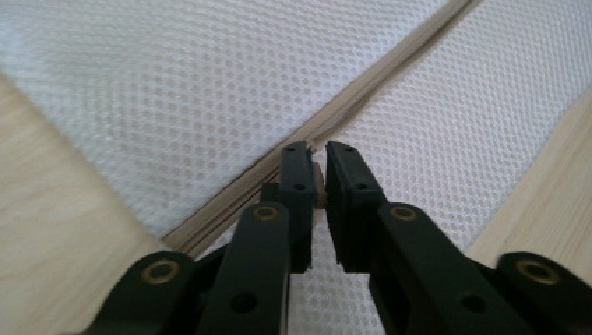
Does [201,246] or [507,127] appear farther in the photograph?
[507,127]

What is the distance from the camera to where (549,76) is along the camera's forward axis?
0.542ft

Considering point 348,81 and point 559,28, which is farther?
point 559,28

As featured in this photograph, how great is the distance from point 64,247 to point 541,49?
0.799 ft

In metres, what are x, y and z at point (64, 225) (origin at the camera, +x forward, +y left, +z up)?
(0.105, 0.081, -0.020)

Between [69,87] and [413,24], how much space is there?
14.4cm

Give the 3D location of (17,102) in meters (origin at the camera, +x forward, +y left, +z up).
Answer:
(0.110, 0.102, 0.024)

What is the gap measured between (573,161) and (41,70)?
0.24 metres

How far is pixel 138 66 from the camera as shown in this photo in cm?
10.2

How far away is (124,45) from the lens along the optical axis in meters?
0.10

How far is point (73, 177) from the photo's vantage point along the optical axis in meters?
0.11

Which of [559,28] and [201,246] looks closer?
[201,246]

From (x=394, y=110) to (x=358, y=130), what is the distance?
2.1 centimetres

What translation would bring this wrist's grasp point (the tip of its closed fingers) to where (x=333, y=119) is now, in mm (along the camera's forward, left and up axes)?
(9, -5, 21)

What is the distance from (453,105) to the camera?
0.462ft

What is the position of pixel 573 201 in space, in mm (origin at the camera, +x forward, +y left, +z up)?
(154, -142, -17)

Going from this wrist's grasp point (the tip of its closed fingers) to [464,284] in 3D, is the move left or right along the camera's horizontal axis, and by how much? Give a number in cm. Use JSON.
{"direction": "right", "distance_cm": 2.0}

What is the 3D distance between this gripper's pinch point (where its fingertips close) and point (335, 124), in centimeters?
2.2

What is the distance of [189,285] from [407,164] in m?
0.10

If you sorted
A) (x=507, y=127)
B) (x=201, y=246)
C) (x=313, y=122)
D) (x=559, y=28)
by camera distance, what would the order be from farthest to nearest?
(x=559, y=28) > (x=507, y=127) > (x=313, y=122) > (x=201, y=246)

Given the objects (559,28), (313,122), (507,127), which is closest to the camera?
(313,122)

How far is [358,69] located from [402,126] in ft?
0.10

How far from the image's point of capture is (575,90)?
0.553 ft

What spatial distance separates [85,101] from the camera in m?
0.10

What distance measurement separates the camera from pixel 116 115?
0.10 m

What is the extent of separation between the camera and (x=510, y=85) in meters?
0.16

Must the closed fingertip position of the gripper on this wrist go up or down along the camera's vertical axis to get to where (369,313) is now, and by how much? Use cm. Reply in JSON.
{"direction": "down", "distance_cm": 4.8}
